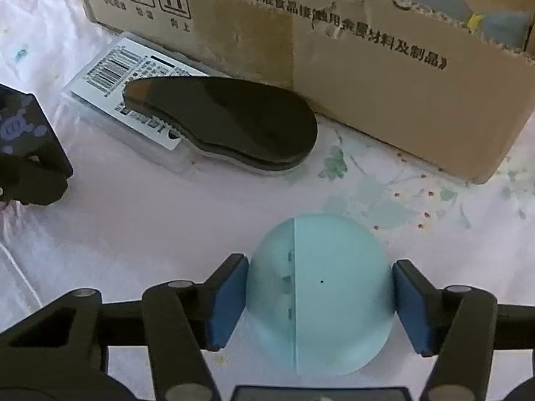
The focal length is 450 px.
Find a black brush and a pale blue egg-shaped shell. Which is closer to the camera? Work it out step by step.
Black brush: pixel (223, 125), depth ≈ 18.3 cm
Pale blue egg-shaped shell: pixel (319, 292), depth ≈ 12.7 cm
Depths: 12.7 < 18.3
Closer to the camera: pale blue egg-shaped shell
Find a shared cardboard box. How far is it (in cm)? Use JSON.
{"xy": [396, 89], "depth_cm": 17.0}
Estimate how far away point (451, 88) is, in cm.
15.5
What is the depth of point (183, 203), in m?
0.183
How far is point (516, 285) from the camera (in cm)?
17.0
